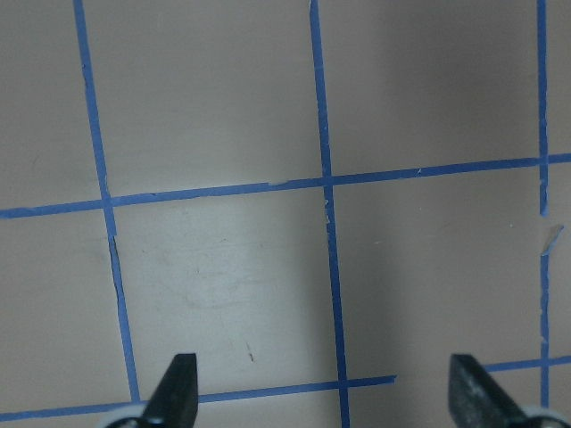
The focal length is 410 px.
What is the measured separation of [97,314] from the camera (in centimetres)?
46.6

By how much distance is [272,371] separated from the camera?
1.580 ft

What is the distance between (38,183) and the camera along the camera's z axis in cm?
44.5

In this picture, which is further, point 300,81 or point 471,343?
point 471,343

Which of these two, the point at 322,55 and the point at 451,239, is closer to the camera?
the point at 322,55

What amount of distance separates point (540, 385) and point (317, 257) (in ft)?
1.031

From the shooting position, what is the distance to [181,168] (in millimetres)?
448

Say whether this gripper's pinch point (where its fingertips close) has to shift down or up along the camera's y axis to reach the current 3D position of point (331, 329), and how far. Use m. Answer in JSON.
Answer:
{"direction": "down", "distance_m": 0.074}

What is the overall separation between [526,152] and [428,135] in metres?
0.112

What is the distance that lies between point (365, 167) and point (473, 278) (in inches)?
7.10

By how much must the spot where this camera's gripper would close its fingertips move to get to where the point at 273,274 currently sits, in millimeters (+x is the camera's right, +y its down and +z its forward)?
(-29, 9, 306)

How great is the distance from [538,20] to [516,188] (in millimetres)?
181

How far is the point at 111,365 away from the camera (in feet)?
1.555

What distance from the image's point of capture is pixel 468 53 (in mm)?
442

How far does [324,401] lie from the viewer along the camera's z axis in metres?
0.489

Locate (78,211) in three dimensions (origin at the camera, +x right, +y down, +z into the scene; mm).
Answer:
(-227, -4, 450)

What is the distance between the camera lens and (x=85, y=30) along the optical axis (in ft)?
1.400

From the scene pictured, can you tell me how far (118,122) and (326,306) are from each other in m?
0.304

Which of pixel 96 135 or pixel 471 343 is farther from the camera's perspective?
pixel 471 343

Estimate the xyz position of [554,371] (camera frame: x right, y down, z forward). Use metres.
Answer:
(0.319, 0.187, 0.493)

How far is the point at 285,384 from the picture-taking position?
48.4cm

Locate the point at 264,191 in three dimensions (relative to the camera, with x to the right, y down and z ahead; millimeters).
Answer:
(-26, -27, 454)

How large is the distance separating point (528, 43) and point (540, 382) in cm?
39.3

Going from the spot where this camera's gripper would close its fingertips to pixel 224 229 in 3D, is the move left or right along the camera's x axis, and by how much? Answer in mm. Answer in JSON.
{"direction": "left", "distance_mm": 83}

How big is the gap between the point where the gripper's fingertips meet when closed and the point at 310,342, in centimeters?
33.1
